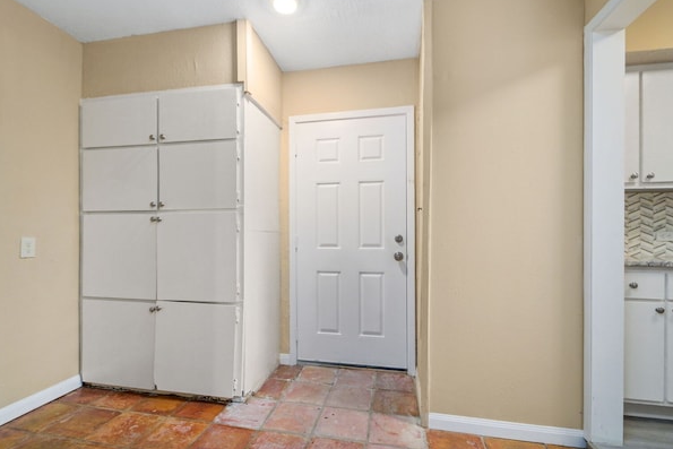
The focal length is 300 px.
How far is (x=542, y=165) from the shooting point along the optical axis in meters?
1.58

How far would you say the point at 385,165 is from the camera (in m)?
2.39

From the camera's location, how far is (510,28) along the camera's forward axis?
63.9 inches

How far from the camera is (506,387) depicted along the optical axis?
5.19 ft

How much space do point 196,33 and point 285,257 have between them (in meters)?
1.68

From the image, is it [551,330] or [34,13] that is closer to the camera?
[551,330]

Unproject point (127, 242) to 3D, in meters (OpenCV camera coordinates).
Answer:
(-1.40, 0.12, 1.99)

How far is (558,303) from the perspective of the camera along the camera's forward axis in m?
1.56

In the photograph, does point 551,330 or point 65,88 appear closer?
point 551,330

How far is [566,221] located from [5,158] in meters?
3.04

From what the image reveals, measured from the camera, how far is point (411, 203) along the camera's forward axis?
2339mm

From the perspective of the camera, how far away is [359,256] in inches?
95.1

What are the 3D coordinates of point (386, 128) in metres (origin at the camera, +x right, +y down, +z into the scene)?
(0.39, -0.75, 2.40)

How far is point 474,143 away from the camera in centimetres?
164

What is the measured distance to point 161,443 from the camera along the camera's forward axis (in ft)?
4.88

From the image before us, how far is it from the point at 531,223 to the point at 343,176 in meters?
1.33

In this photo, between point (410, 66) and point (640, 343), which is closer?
point (640, 343)

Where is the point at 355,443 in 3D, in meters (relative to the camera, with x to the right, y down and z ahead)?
(0.10, 1.11, 1.51)

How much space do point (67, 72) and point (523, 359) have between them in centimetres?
330

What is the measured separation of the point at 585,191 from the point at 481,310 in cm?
78

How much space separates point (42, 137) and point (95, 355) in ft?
4.77
